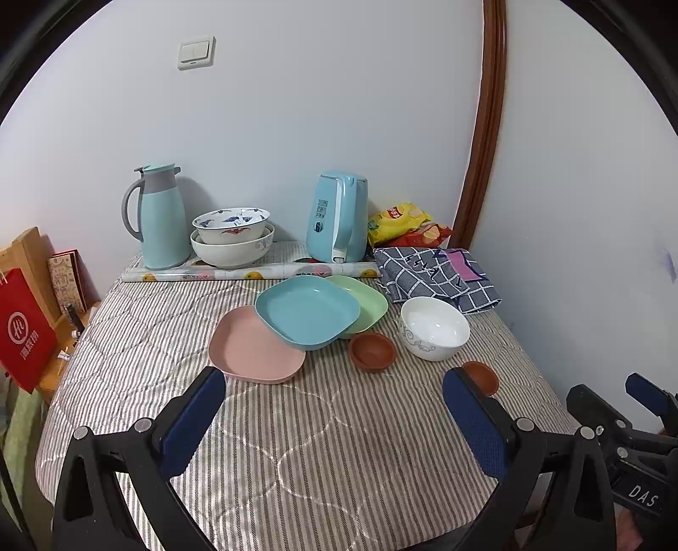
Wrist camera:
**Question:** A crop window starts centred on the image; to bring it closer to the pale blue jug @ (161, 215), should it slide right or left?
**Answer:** left

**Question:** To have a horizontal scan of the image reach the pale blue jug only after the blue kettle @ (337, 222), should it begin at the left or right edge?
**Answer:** right

